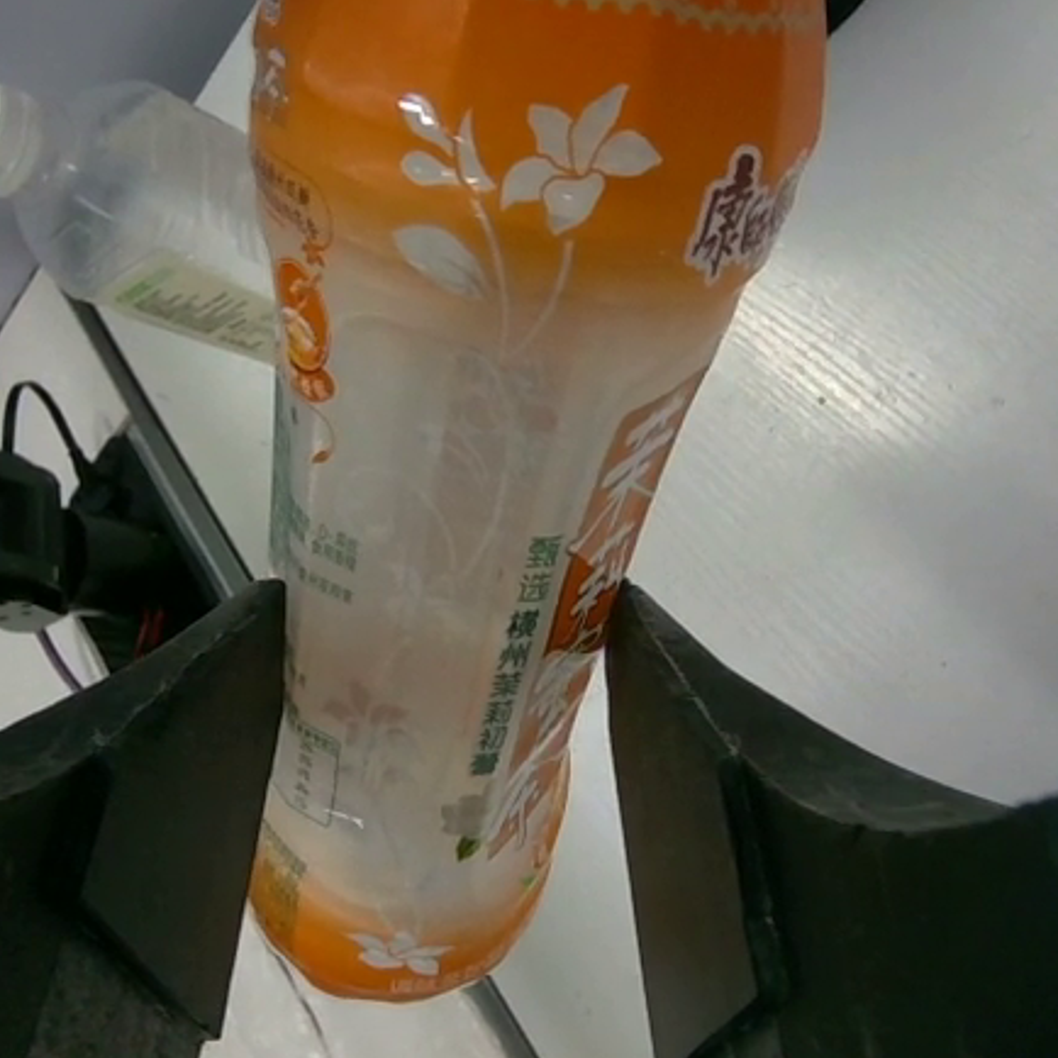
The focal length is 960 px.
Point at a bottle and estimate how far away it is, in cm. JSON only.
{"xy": [127, 184], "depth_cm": 37.7}
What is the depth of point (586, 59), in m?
0.082
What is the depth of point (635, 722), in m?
0.113
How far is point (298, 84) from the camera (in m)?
0.089
